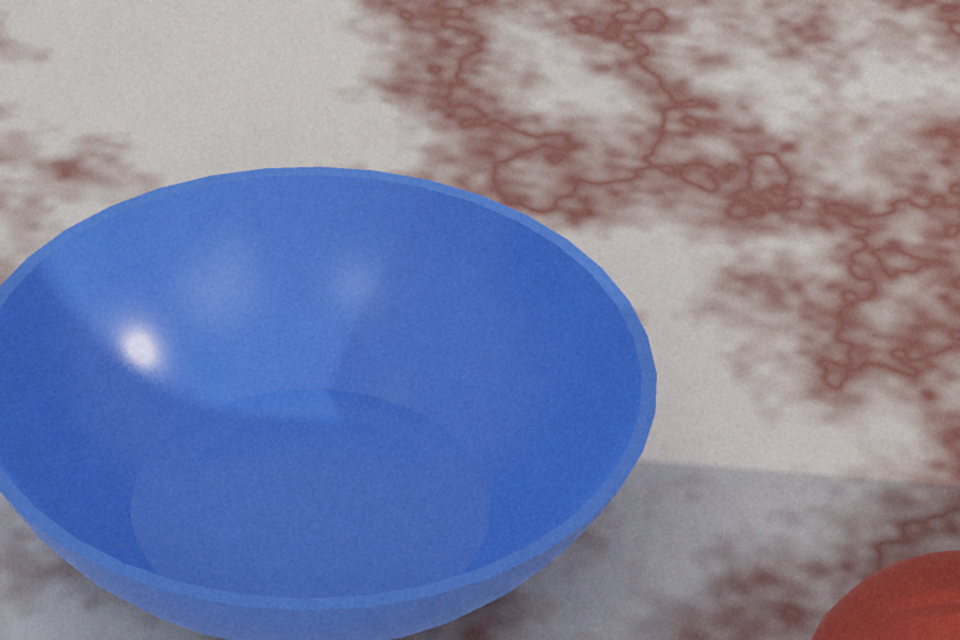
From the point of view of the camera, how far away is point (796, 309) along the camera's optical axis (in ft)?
2.16

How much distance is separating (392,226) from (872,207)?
0.13m

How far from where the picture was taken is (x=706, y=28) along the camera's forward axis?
748 mm

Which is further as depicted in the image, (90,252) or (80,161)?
(80,161)

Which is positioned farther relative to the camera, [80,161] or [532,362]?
[80,161]

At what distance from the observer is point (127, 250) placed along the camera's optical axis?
0.61m

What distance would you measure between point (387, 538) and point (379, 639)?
0.05 meters

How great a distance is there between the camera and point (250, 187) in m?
0.62

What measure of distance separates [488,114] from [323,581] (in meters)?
0.17

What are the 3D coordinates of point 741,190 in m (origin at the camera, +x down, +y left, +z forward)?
(-0.030, -0.061, 0.693)

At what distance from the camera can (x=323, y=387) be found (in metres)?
0.62

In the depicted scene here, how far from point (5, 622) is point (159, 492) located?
0.04 meters

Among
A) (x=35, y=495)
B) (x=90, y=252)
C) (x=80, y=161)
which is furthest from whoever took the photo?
(x=80, y=161)

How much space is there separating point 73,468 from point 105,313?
3.8 centimetres

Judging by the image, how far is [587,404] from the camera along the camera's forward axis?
1.945ft

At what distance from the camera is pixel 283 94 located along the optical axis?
28.26 inches

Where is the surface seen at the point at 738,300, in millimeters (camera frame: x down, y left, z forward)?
(-4, -58, 660)

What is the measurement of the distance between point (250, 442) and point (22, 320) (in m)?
0.05

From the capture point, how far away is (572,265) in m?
0.60

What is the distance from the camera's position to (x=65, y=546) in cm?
53.1

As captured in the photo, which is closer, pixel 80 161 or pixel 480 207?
pixel 480 207

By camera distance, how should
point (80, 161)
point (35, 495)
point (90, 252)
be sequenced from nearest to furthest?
point (35, 495), point (90, 252), point (80, 161)

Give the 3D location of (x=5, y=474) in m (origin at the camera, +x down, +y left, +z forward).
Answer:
(0.029, 0.088, 0.546)
